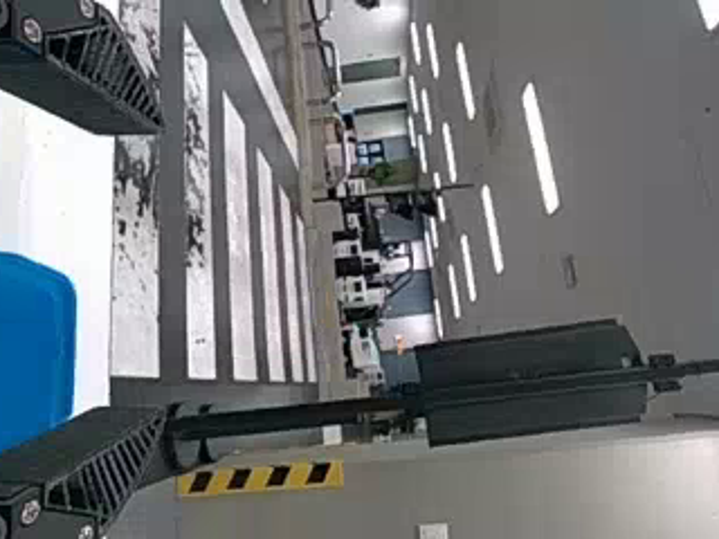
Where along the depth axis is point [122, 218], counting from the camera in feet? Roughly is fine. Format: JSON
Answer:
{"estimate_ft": 7}
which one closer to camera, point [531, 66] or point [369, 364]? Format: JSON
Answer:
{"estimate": "point [531, 66]"}
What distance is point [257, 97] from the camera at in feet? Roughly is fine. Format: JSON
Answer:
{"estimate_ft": 16}
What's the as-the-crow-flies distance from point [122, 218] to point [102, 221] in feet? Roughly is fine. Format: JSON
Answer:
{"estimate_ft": 5}
